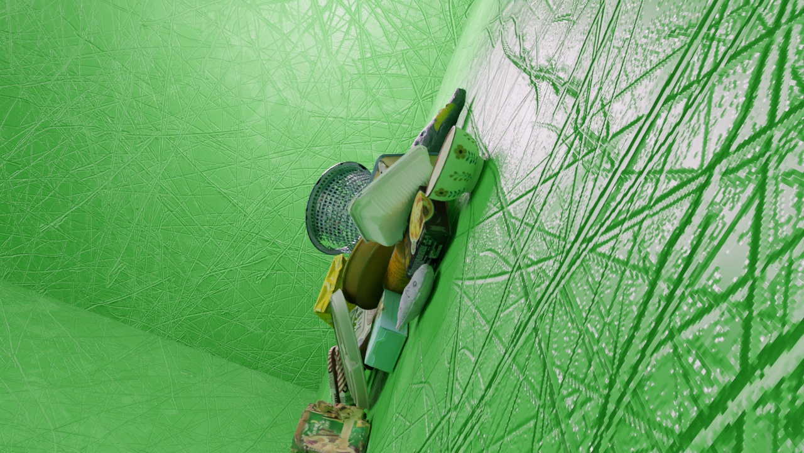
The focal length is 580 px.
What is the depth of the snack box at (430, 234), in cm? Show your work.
Opposite edges: (428, 197), (409, 278)
True size ≈ 13.2 cm
Size in pixels = sqrt((428 - 409)^2 + (278 - 197)^2) = 83 px
Depth = focal length * true size / size in pixels = 580 * 13.2 / 83 = 92.2 cm
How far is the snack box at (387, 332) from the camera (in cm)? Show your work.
Opposite edges: (400, 294), (376, 369)
True size ≈ 13.8 cm
Size in pixels = sqrt((400 - 376)^2 + (369 - 294)^2) = 79 px
Depth = focal length * true size / size in pixels = 580 * 13.8 / 79 = 101.3 cm
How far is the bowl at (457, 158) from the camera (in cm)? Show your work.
Opposite edges: (465, 130), (437, 200)
True size ≈ 11.2 cm
Size in pixels = sqrt((465 - 437)^2 + (200 - 130)^2) = 75 px
Depth = focal length * true size / size in pixels = 580 * 11.2 / 75 = 86.6 cm
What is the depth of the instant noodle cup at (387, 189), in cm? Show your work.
Opposite edges: (419, 145), (373, 242)
True size ≈ 18.5 cm
Size in pixels = sqrt((419 - 373)^2 + (242 - 145)^2) = 107 px
Depth = focal length * true size / size in pixels = 580 * 18.5 / 107 = 100.3 cm
